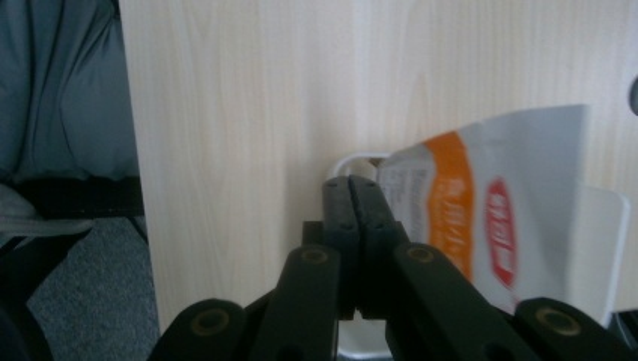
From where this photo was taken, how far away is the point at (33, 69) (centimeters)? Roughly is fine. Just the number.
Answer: 31
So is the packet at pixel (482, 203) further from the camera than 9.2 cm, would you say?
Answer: yes
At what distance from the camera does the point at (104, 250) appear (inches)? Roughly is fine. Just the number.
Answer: 33
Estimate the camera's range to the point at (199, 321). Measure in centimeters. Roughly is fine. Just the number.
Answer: 6
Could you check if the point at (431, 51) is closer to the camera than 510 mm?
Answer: yes
